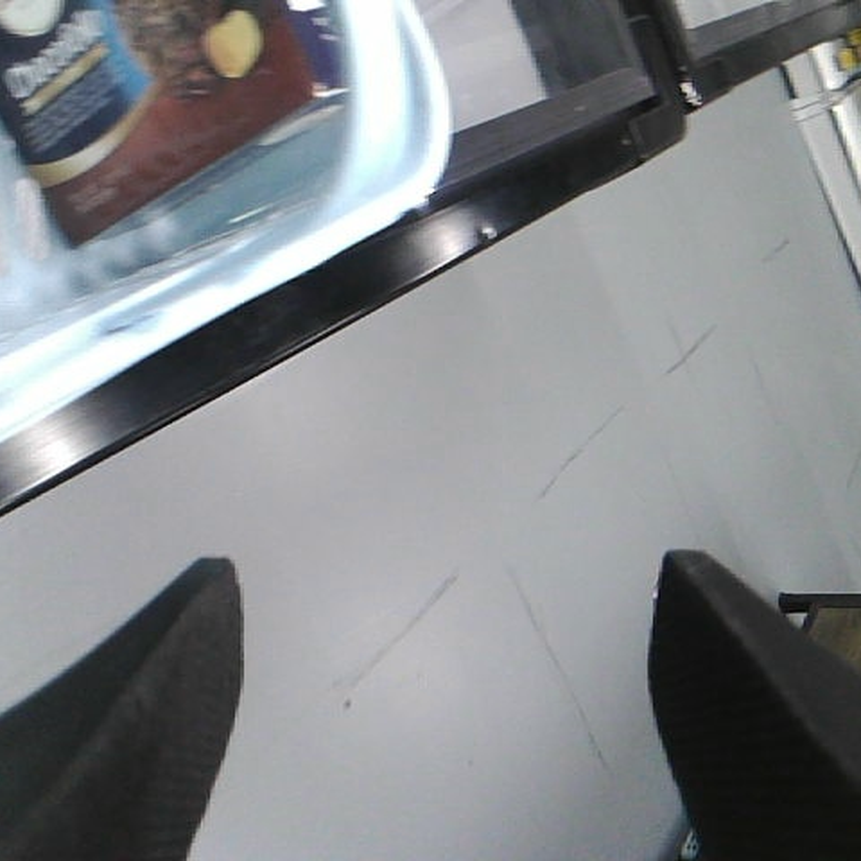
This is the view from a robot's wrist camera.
Robot self-check: advance 20 cm in gripper direction; still short of the chest freezer @ (436,243)? (yes/no)
Answer: yes
Question for the scene: gripper goes 9 cm ahead in its facing direction — is the light blue basket @ (411,128) still beyond it? (yes/no)
Answer: yes
The light blue basket @ (411,128), relative to the gripper: left side or right side?
Answer: left
